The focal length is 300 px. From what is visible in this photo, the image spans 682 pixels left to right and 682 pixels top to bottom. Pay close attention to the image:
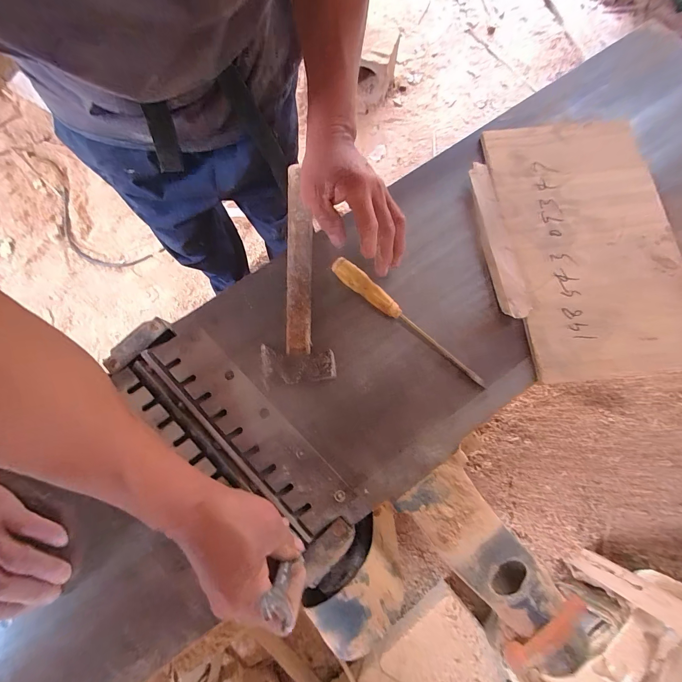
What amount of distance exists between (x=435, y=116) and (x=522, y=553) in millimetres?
1743

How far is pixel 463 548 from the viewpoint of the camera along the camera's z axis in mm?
333

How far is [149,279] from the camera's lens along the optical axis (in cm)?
124.4

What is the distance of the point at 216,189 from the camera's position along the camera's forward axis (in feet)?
1.822

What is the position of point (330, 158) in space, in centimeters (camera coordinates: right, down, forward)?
(-1.2, -19.3, 32.1)

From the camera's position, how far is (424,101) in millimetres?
1448

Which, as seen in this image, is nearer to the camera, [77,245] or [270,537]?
[270,537]

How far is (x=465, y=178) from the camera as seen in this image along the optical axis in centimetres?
44.5

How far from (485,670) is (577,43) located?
2733 mm

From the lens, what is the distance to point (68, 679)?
318mm

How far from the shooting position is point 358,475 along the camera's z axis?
359mm

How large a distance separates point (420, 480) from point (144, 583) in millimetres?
337

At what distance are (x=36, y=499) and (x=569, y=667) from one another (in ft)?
1.789

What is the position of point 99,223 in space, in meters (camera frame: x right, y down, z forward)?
(-1.035, -0.504, 1.298)

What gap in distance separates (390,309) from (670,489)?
3.517ft

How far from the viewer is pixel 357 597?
31.9 cm

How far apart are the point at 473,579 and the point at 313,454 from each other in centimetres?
20.1

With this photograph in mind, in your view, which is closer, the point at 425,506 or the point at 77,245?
the point at 425,506

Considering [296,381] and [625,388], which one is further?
[625,388]

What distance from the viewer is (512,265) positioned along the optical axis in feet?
1.338

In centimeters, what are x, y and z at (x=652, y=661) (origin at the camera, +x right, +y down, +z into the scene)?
(69.9, 72.0, 68.0)

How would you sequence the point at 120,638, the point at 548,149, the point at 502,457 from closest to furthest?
the point at 120,638, the point at 548,149, the point at 502,457

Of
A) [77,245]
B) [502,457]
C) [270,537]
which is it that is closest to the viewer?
[270,537]
